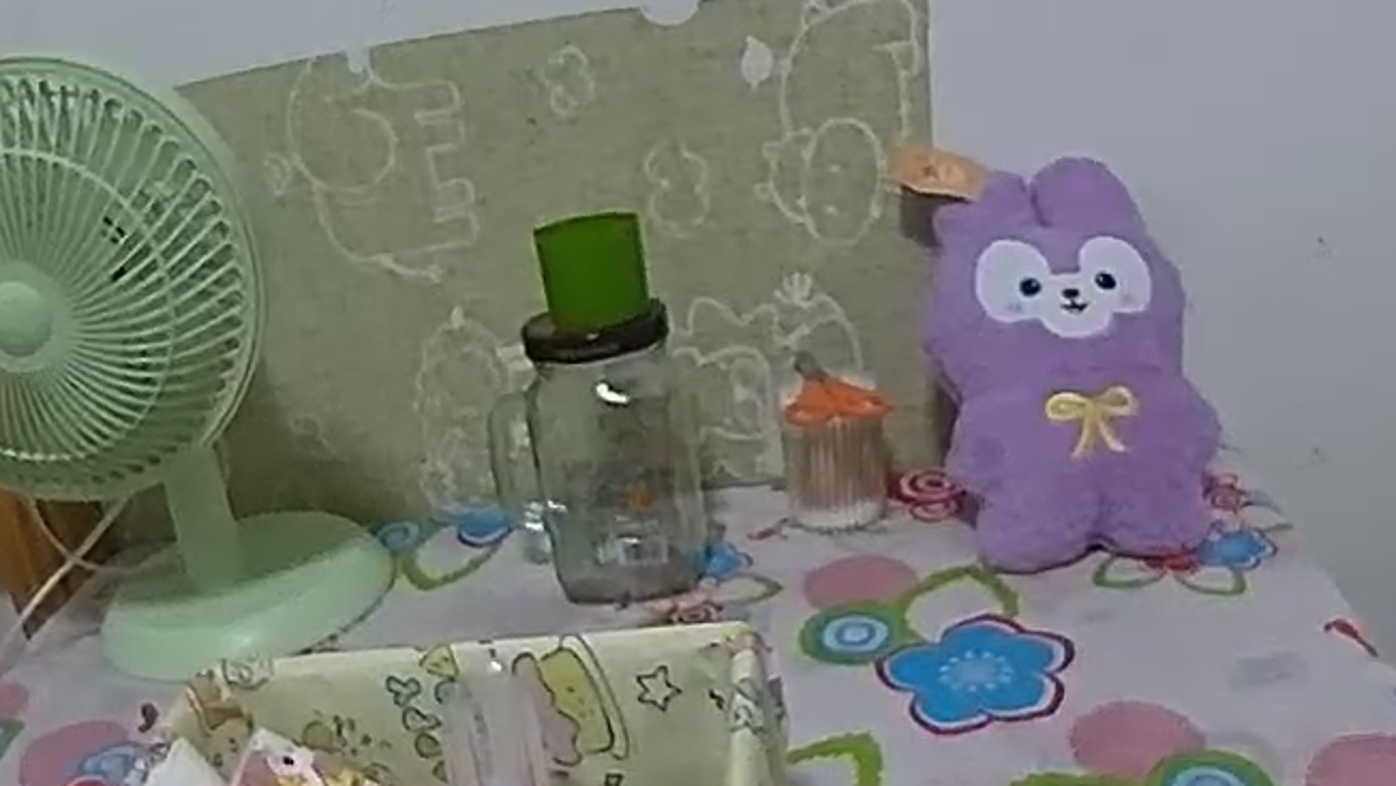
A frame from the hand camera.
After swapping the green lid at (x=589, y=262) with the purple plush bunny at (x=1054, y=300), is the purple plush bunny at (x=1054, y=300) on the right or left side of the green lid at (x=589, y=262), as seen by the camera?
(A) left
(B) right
(A) left
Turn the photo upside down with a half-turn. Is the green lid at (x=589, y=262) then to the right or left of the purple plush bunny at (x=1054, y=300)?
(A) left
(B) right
(B) right
